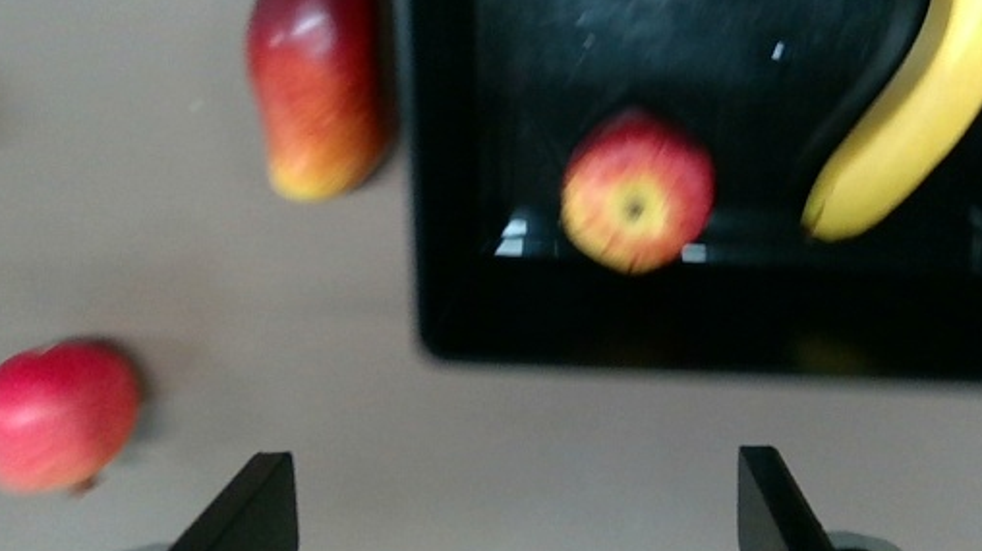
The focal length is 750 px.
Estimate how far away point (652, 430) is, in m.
0.44
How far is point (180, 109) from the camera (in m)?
0.39
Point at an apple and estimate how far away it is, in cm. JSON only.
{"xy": [636, 178], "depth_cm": 32.3}
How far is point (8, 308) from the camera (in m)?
0.44
